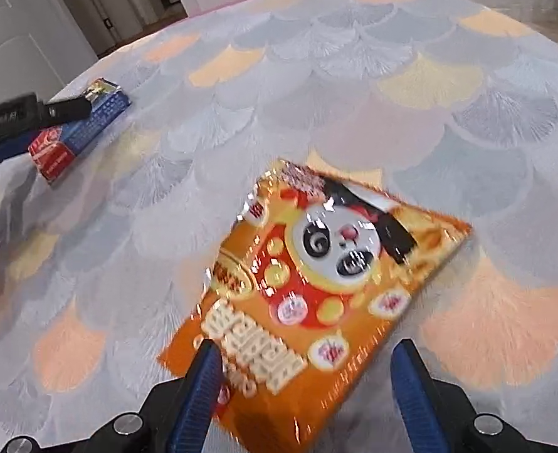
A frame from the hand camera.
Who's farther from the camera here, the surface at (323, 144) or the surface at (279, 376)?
surface at (323, 144)
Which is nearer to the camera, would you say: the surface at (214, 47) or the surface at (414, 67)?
surface at (414, 67)
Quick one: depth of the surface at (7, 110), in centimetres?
17.5
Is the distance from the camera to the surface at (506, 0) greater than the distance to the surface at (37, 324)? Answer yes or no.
Yes
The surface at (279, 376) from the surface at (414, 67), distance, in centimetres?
17.4
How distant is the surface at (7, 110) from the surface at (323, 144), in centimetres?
18.0
